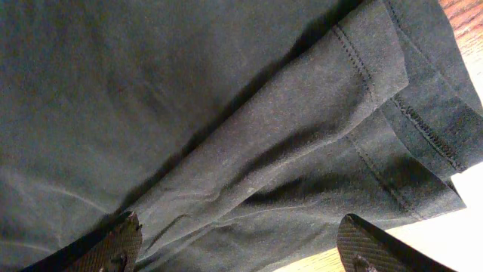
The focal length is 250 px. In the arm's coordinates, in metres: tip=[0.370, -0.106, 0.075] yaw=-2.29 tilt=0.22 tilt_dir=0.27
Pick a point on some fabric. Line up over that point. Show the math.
Fabric: at (244, 119)
Spot straight below the gripper: (260, 154)
Gap right in the image ~ -0.011 m
Gap up in the image ~ 0.023 m
Image right, in the arm's axes = (cos(yaw), sin(yaw)) = (cos(-2.29), sin(-2.29)) = (-0.659, -0.752)
Image up, in the arm's axes = (-sin(yaw), cos(yaw)) = (0.752, -0.659)
Move = gap right * image right + gap up * image up = -0.011 * (-0.659, -0.752) + 0.023 * (0.752, -0.659) = (0.025, -0.007) m
Target = tip + move = (0.370, -0.106) + (0.025, -0.007) = (0.395, -0.113) m
Length of the move = sqrt(0.025**2 + (-0.007)**2) = 0.026 m
Lined up already (within 0.02 m)? 0.026 >= 0.02, so no
